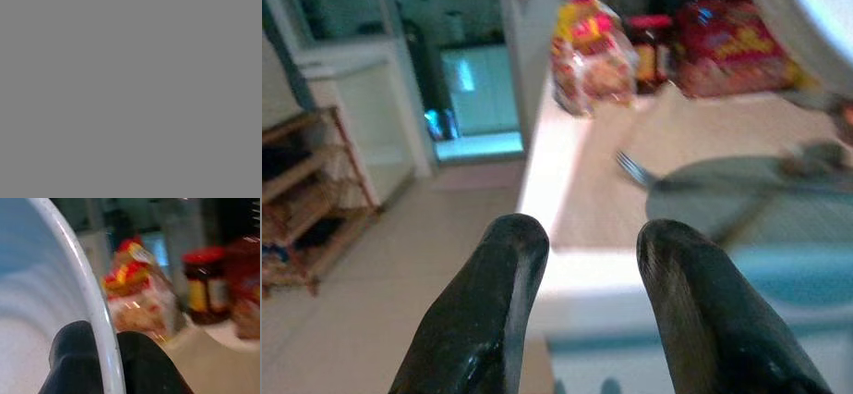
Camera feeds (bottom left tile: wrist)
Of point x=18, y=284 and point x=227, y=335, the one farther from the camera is point x=227, y=335.
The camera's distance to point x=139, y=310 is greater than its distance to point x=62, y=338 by forty-one centimetres.
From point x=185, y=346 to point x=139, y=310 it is eight centimetres.
